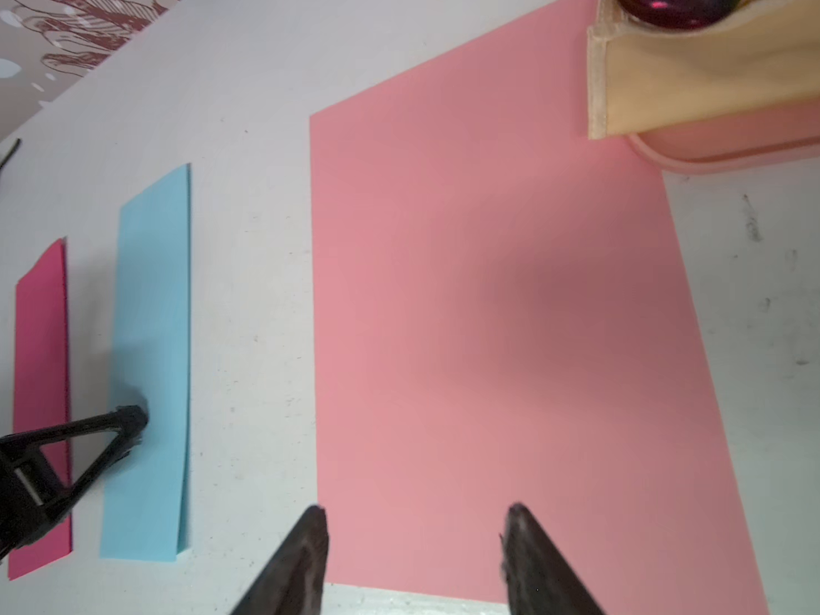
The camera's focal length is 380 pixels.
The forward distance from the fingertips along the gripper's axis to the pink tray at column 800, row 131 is 11 cm.
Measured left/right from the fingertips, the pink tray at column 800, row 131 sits 16 cm to the right.
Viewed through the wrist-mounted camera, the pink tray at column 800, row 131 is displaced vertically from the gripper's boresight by 8 cm up.
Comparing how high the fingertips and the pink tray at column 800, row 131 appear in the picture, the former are lower.
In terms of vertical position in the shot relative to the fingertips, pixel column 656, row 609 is further down.
